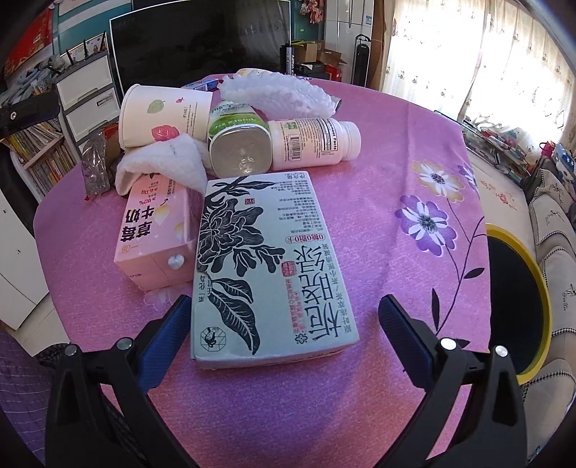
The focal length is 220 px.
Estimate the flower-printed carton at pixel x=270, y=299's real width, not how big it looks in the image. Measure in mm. Close to 70 mm.
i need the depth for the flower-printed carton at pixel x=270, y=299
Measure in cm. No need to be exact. The camera is 9 cm from the flower-printed carton at pixel x=270, y=299.
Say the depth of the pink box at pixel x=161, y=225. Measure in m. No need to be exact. It's 0.11 m away.
